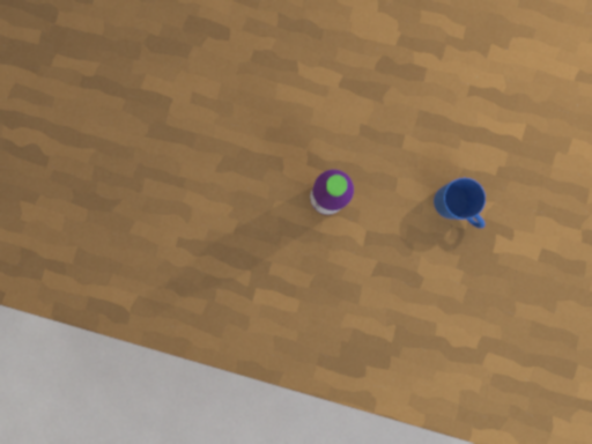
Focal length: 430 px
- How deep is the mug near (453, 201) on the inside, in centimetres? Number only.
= 6.7
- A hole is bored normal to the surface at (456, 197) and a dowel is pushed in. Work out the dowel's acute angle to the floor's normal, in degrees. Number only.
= 0
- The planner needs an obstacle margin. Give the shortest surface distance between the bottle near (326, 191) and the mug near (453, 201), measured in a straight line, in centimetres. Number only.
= 17.0
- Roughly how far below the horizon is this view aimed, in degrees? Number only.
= 88
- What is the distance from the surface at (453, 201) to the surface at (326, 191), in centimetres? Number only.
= 31.0
